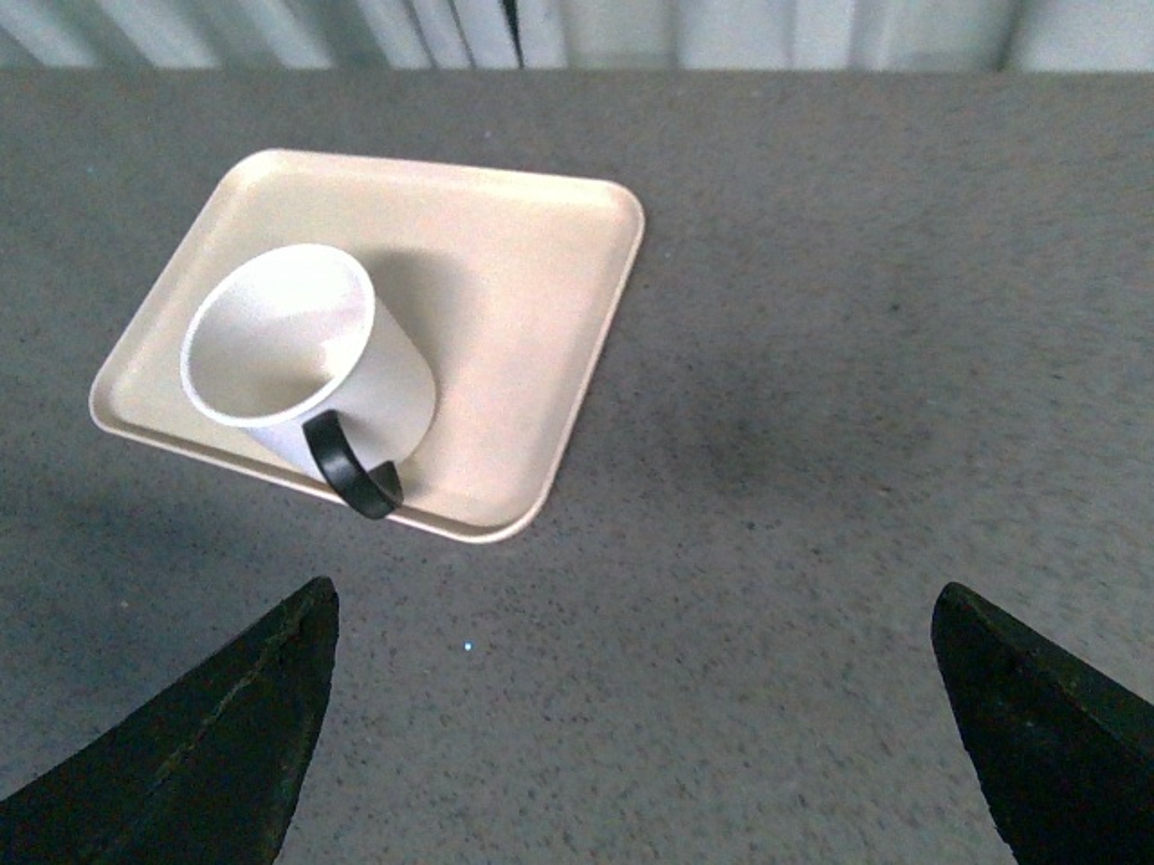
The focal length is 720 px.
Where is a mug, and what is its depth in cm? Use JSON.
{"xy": [298, 359], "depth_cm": 38.2}
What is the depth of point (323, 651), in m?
0.094
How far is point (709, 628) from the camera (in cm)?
30.8
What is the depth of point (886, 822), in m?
0.264
